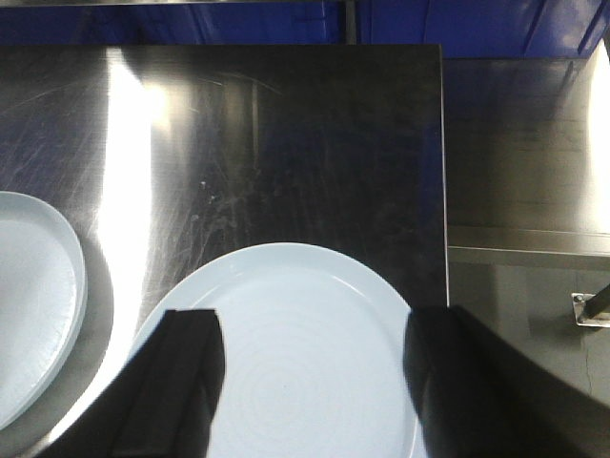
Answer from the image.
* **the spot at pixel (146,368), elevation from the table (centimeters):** 20.6
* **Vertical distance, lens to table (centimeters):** 29.4
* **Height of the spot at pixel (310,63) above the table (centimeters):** 0.0
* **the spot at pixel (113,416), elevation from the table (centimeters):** 21.4
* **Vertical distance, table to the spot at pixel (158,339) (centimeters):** 20.0
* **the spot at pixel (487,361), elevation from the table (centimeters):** 20.0
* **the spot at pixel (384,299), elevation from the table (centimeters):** 1.6
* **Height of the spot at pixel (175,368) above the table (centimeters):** 20.6
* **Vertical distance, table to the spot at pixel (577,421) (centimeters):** 21.4
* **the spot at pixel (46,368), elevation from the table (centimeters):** 0.0
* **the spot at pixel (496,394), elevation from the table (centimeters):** 20.4
